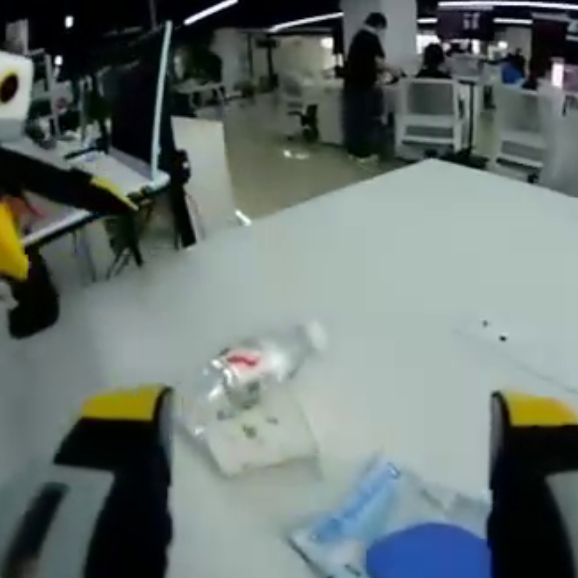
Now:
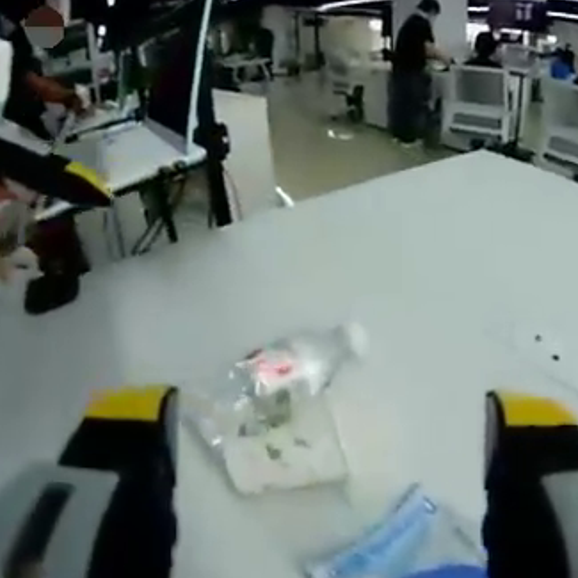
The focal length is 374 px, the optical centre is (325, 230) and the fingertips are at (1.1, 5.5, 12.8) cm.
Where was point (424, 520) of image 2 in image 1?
[390, 484]
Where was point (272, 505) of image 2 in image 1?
[253, 482]
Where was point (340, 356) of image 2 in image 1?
[303, 352]
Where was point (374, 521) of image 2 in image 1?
[345, 489]
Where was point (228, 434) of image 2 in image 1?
[209, 423]
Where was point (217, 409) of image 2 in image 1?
[197, 403]
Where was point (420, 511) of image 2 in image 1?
[386, 476]
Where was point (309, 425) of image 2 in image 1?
[278, 407]
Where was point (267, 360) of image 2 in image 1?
[237, 354]
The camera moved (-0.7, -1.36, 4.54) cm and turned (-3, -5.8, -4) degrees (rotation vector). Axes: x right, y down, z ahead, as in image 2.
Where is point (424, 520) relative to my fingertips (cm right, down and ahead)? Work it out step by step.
Same point in image 1: (390, 484)
Lens distortion: too large to triangulate
Depth ≈ 19.4 cm
Right of the camera ≈ 6.8 cm
Down from the camera ≈ 20.1 cm
Offset = (right, down, depth) - fingertips = (6.8, 20.1, 19.4) - (1.1, 5.5, 12.8) = (5.7, 14.6, 6.6) cm
If I closed now, would that point be between the fingertips? no
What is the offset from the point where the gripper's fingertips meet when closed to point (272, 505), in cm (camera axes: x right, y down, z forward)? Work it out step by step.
Same point in image 1: (253, 482)
Lens distortion: too large to triangulate
Depth ≈ 22.4 cm
Right of the camera ≈ -4.0 cm
Down from the camera ≈ 20.9 cm
Offset = (right, down, depth) - fingertips = (-4.0, 20.9, 22.4) - (1.1, 5.5, 12.8) = (-5.1, 15.4, 9.6) cm
If I closed now, would that point be between the fingertips? no
